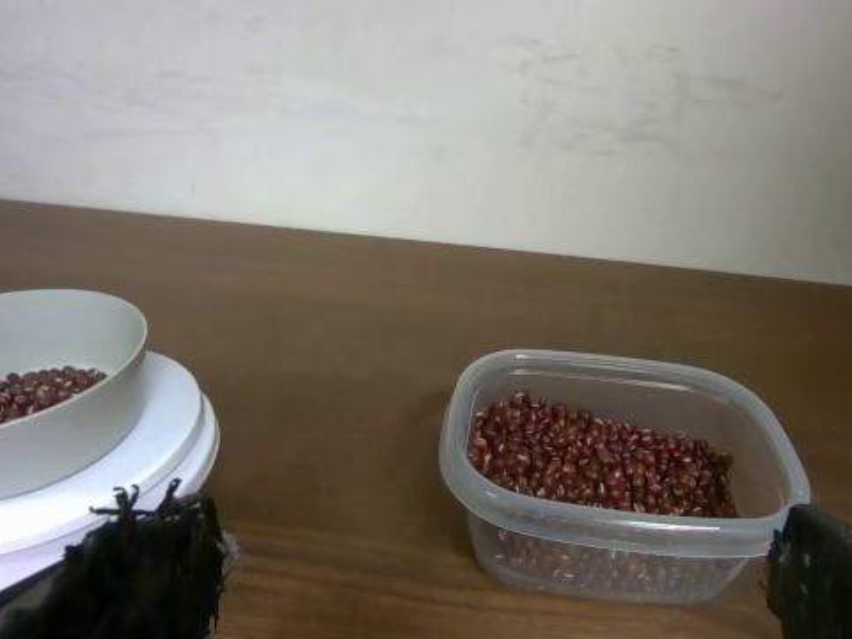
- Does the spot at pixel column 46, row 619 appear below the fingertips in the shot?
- Yes.
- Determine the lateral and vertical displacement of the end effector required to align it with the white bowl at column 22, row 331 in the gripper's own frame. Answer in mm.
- Shift 257 mm to the left and 60 mm down.
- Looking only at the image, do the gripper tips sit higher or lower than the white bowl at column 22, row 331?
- In the image, the gripper tips appear lower than the white bowl at column 22, row 331.
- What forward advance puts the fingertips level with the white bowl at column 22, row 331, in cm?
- Around 19.9 cm forward.
